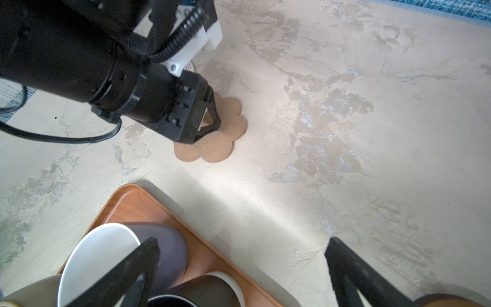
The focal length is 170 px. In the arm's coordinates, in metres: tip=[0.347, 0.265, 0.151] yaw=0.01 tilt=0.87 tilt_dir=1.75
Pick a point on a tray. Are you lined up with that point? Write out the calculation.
Tray: pixel (132, 205)
Spot straight below the gripper: (261, 236)
Gap right in the picture ≈ -0.194 m
Gap up in the picture ≈ 0.039 m
Picture right, in the arm's axes = (cos(yaw), sin(yaw)) = (cos(0.01), sin(0.01)) = (1.000, 0.010)
Picture up, in the arm's axes = (-sin(yaw), cos(yaw)) = (-0.010, 1.000)
Move = gap right × picture right + gap up × picture up = -0.194 × (1.000, 0.010) + 0.039 × (-0.010, 1.000) = (-0.194, 0.037) m
Goal = tip + move = (0.347, 0.265) + (-0.194, 0.037) = (0.153, 0.302) m
Length of the move = √((-0.194)² + 0.037²) = 0.197 m
Lined up (within 0.02 m)? 0.197 ≥ 0.02, so no
